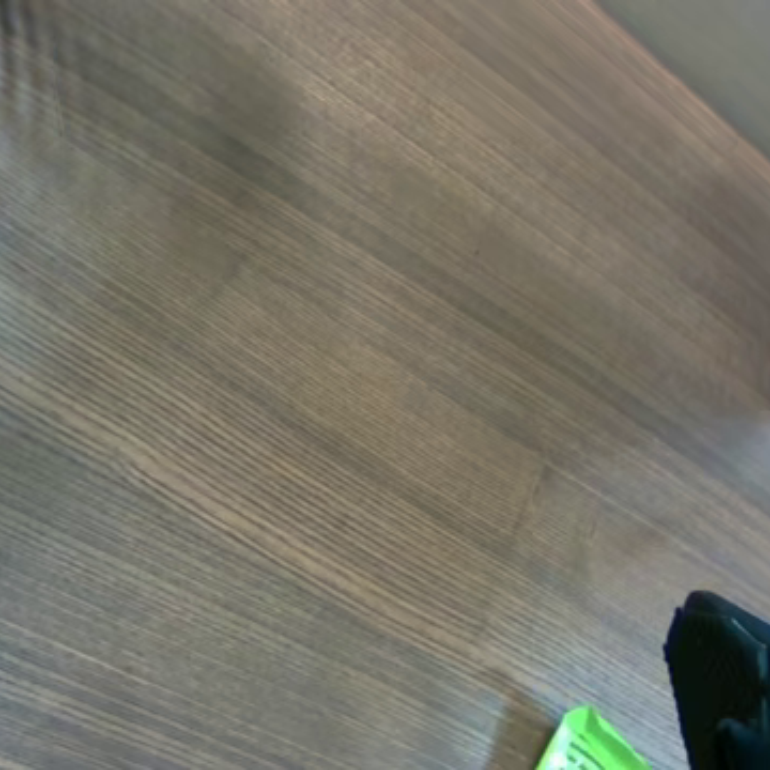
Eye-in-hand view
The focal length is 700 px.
How far in the gripper's pointing direction does the green packet @ column 576, row 736 lie beyond the fingertips? Don't use digits. Eleven centimetres
you need to point at the green packet @ column 576, row 736 - up or down in your camera picture? Down
Could you tell me how far to the left or right the green packet @ column 576, row 736 is from the fingers? Don't use digits. Right by ten centimetres
